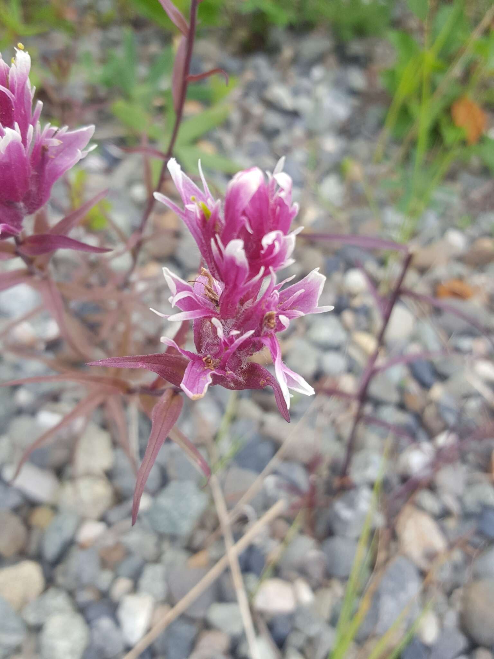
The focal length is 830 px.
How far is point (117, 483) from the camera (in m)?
0.309
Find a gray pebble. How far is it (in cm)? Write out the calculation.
Location: (177, 509)
Edge pixels: (154, 530), (199, 489)
Span in the image = sqrt((199 - 154)^2 + (530 - 489)^2) = 61 px
True span ≈ 2.2 cm
Distance from the camera = focal length * true span / span in the image = 830 * 2.2 / 61 = 29.9 cm
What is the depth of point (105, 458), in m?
0.313
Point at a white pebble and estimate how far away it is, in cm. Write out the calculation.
Location: (135, 616)
Edge pixels: (129, 644), (140, 594)
Span in the image = sqrt((140 - 129)^2 + (644 - 594)^2) = 51 px
True span ≈ 1.8 cm
Distance from the camera = focal length * true span / span in the image = 830 * 1.8 / 51 = 29.3 cm
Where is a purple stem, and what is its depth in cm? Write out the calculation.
Location: (371, 366)
Edge pixels: (341, 475), (408, 252)
Span in the image = sqrt((408 - 341)^2 + (475 - 252)^2) = 233 px
True span ≈ 7.8 cm
Distance from the camera = focal length * true span / span in the image = 830 * 7.8 / 233 = 27.8 cm
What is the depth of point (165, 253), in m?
0.373
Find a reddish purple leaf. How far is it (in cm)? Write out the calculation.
Location: (156, 440)
Edge pixels: (132, 523), (173, 392)
Span in the image = sqrt((173 - 132)^2 + (523 - 392)^2) = 137 px
True span ≈ 3.4 cm
Distance from the camera = focal length * true span / span in the image = 830 * 3.4 / 137 = 20.6 cm
